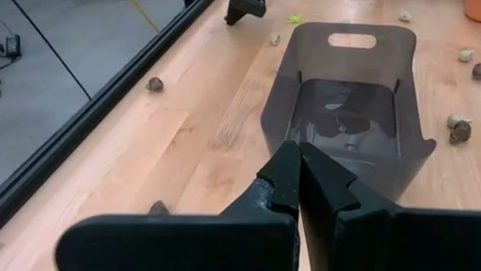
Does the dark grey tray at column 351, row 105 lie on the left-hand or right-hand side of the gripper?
right
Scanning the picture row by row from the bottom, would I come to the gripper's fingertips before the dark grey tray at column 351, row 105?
yes
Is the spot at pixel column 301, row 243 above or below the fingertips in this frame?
below
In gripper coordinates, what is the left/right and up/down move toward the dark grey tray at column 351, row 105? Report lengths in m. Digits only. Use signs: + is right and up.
0.096, -0.069
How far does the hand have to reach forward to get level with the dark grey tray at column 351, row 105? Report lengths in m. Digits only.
0.257
